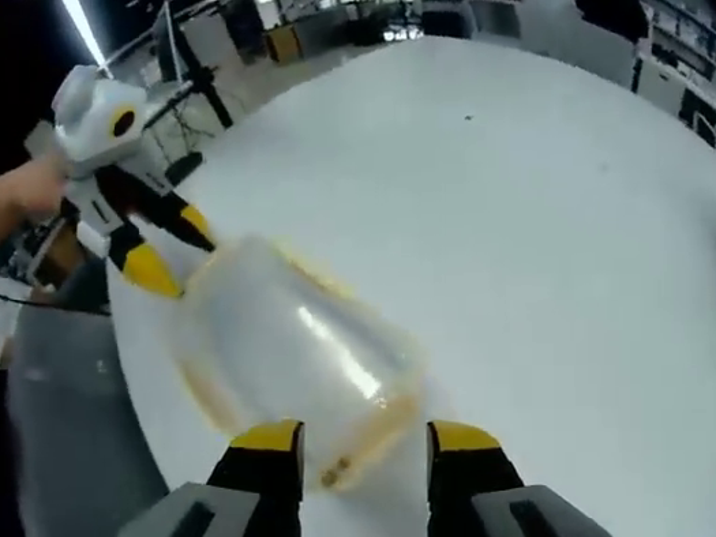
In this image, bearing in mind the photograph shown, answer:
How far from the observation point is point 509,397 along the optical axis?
0.172 metres

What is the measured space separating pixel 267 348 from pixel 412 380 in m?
0.128

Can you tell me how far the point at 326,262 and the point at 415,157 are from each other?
17.9cm

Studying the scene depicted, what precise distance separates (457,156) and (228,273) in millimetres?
306

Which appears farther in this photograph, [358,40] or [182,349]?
[358,40]

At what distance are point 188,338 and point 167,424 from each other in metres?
0.099

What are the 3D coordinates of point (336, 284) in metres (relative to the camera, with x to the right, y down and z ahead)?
(-0.020, 0.014, 0.261)

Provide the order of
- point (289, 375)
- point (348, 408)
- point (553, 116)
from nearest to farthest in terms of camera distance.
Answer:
point (348, 408)
point (289, 375)
point (553, 116)

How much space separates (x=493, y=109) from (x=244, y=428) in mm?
535

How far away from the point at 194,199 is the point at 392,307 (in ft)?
1.290

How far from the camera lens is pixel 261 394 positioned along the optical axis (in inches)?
8.59

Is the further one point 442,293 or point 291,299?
point 291,299

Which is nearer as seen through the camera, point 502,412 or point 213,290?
point 502,412

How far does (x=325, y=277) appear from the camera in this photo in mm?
268

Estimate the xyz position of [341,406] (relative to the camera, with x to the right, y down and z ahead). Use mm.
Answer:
(-13, 104, 199)

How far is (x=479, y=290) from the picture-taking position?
22.3 centimetres

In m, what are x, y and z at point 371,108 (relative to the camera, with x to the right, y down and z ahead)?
(0.023, -0.281, 0.450)

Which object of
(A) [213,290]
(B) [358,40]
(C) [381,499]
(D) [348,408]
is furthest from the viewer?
(B) [358,40]

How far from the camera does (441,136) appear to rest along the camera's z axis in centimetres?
35.6

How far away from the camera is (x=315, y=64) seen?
10.555ft

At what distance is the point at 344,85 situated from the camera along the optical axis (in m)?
0.562

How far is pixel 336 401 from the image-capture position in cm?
20.2

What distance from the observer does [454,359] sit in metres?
0.198
